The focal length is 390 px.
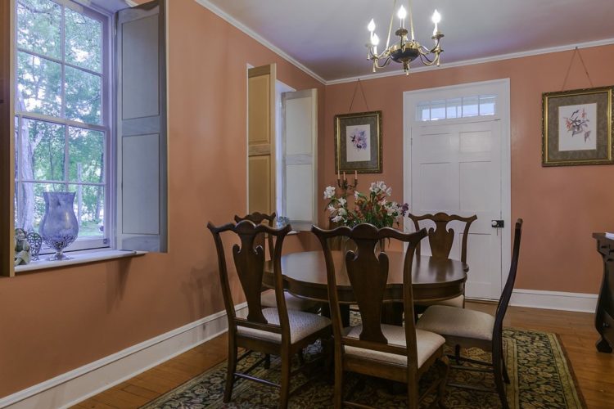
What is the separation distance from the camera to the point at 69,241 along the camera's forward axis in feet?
7.22

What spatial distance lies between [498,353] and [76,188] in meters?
2.58

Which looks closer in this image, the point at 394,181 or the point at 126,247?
the point at 126,247

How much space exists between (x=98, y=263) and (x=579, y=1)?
3.96 m

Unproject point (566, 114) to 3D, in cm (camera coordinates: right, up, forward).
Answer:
(265, 92, 403)

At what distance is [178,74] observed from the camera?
114 inches

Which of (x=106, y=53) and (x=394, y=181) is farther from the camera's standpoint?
(x=394, y=181)

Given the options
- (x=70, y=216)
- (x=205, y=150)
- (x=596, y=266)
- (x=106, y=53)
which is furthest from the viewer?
(x=596, y=266)

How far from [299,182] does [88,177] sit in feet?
6.91

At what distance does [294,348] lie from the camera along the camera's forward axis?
2.01m

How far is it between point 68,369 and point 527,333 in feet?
11.0

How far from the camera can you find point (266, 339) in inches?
81.5

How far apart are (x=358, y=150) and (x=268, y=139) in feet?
5.94

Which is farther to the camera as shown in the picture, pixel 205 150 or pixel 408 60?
pixel 205 150

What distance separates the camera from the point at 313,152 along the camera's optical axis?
4.04 meters

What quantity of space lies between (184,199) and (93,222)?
628mm

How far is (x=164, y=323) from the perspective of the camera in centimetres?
277

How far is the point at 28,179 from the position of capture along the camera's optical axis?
7.11 ft

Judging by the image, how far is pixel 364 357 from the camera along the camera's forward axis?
6.01 ft

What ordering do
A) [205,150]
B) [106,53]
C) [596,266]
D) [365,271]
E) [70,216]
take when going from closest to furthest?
[365,271]
[70,216]
[106,53]
[205,150]
[596,266]

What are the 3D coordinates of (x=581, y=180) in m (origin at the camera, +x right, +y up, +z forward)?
(2.78, 0.24, 4.00)

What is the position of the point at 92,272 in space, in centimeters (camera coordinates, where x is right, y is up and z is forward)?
(-124, -40, 229)

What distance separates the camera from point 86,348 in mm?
2252
